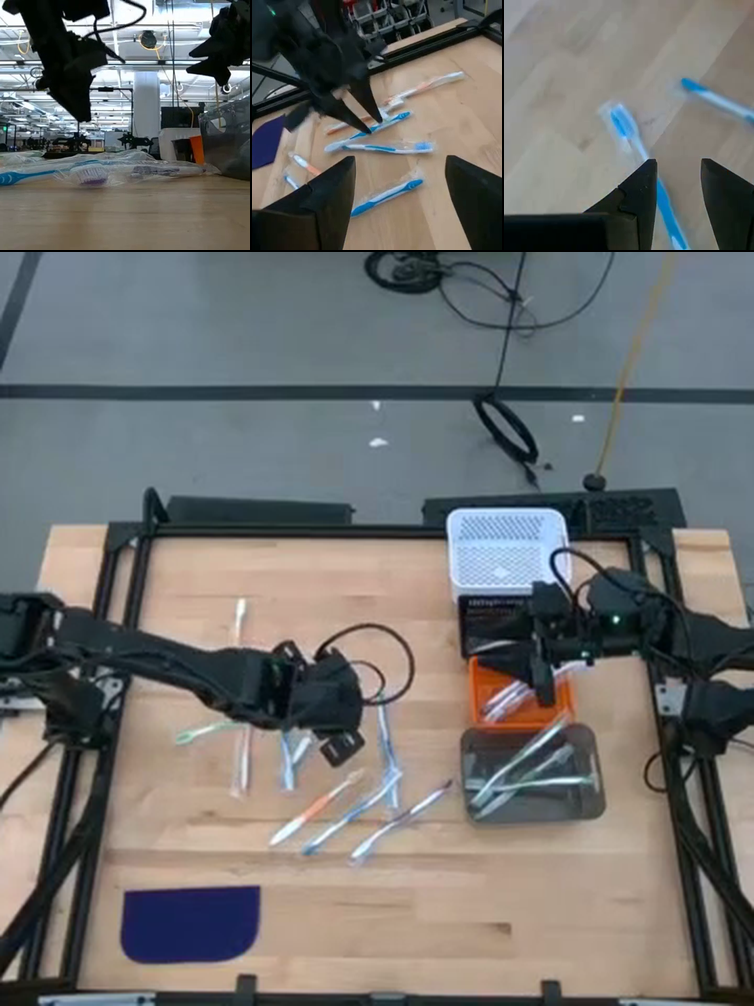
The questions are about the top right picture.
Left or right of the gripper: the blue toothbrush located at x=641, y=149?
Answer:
left
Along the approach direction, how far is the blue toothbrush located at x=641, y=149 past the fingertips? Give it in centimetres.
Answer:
approx. 7.5 centimetres
